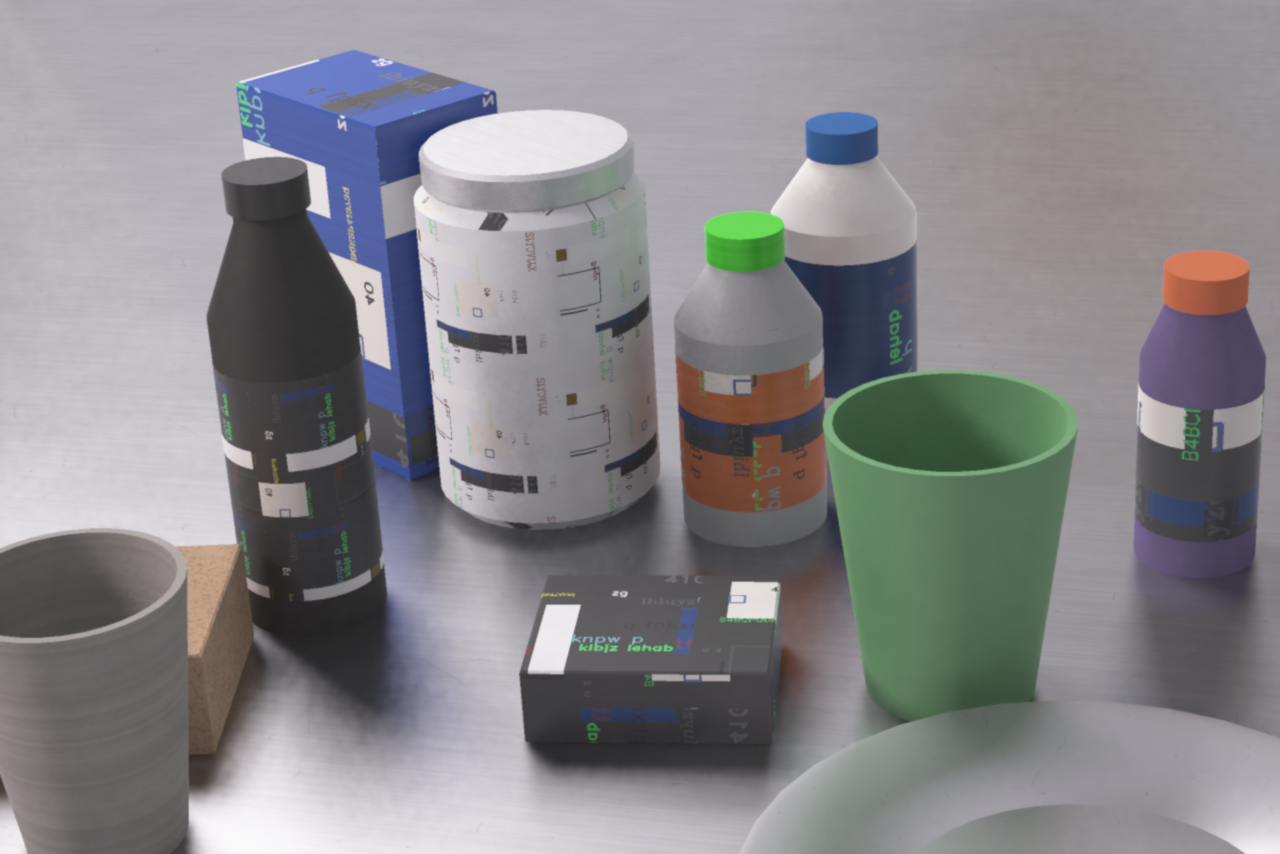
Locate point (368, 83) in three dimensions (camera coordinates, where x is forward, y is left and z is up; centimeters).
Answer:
(102.5, 11.1, 14.1)

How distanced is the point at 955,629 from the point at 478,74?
0.824 m

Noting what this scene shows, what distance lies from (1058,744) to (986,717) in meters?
0.026

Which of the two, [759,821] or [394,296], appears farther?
[394,296]

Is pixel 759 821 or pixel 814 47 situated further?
pixel 814 47

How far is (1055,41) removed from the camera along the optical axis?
5.124ft

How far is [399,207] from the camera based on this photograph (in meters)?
0.990

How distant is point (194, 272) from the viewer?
127.2 cm

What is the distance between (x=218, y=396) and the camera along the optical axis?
0.897 metres

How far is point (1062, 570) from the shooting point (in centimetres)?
93.6

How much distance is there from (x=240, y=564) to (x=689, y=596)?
164 millimetres

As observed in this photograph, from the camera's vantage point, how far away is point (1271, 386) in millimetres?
1076

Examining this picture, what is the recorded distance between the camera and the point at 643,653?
84.0 centimetres

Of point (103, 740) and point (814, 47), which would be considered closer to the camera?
point (103, 740)

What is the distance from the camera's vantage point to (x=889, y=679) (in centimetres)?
84.2

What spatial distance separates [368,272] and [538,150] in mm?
100

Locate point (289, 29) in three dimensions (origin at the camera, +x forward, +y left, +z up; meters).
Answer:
(1.683, 0.236, 0.267)
